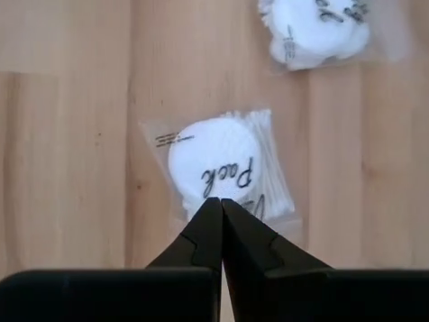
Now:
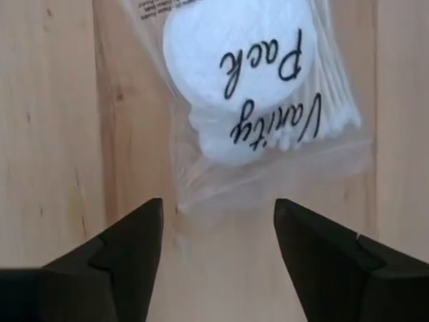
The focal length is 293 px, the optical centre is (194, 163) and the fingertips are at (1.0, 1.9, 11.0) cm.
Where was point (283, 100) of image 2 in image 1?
[240, 198]
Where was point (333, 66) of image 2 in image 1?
[274, 176]
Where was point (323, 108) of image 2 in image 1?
[266, 202]
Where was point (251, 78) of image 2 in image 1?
[220, 186]
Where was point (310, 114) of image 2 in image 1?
[257, 206]
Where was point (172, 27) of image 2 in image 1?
[174, 152]
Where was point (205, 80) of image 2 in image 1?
[192, 186]
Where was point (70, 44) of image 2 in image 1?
[111, 154]
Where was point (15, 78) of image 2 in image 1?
[75, 174]
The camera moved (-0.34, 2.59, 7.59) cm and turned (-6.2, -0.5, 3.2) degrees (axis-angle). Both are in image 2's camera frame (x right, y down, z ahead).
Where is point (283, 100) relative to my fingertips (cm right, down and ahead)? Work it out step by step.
Same point in image 1: (240, 198)
Lens distortion: small
Without the rotation = (240, 198) rotated by (6.2, 0.5, -3.2) degrees = (243, 163)
Parallax in y = 163 - 100 = 63 px
Pixels from centre = 163 - 163 = 0 px
Depth = (focal length * move down - pixels from centre * move ahead) / parallax = (293 * 2.59 - 0 * 7.59) / 63 = (758.87 - 0) / 63 = 758.87 / 63 = 12.0 cm
Right of the camera = (x - centre x) * depth / focal length = (283 - 194) * 12.0 / 293 = 3.6 cm
Down from the camera = (y - centre y) * depth / focal length = (100 - 163) * 12.0 / 293 = -2.6 cm
From the fingertips = (right, down, depth) - fingertips = (3.6, -2.6, 12.0) - (1.0, 1.9, 11.0) = (2.6, -4.5, 1.0) cm
Between the fingers? no
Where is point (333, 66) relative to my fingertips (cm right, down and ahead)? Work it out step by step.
Same point in image 1: (274, 176)
Lens distortion: small
Without the rotation = (274, 176) rotated by (6.2, 0.5, -3.2) degrees = (277, 140)
Parallax in y = 140 - 66 = 74 px
Pixels from centre = 140 - 163 = -23 px
Depth = (focal length * move down - pixels from centre * move ahead) / parallax = (293 * 2.59 - (-23) * 7.59) / 74 = (758.87 - (-174.57)) / 74 = 933.44 / 74 = 12.6 cm
Right of the camera = (x - centre x) * depth / focal length = (333 - 194) * 12.6 / 293 = 6.0 cm
Down from the camera = (y - centre y) * depth / focal length = (66 - 163) * 12.6 / 293 = -4.2 cm
From the fingertips = (right, down, depth) - fingertips = (6.0, -4.2, 12.6) - (1.0, 1.9, 11.0) = (5.0, -6.1, 1.6) cm
Between the fingers? no
